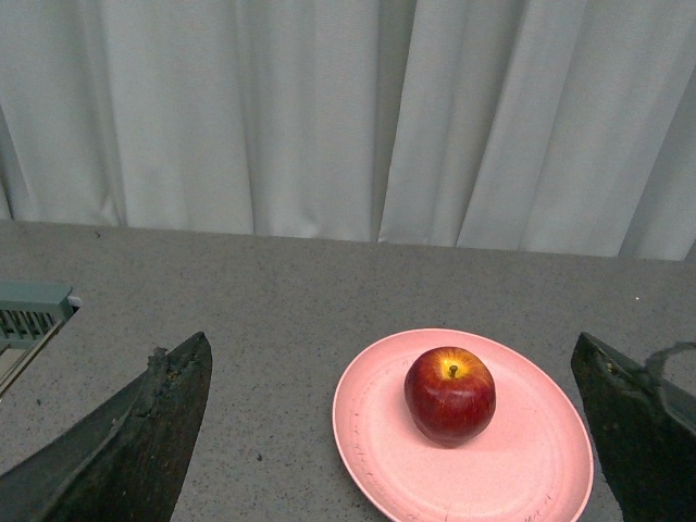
* **wrist-cam TCP alignment to the plate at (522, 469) (millimeters):** right by 142, then down by 271
* **the apple from gripper fingertips (millimeters):** 275
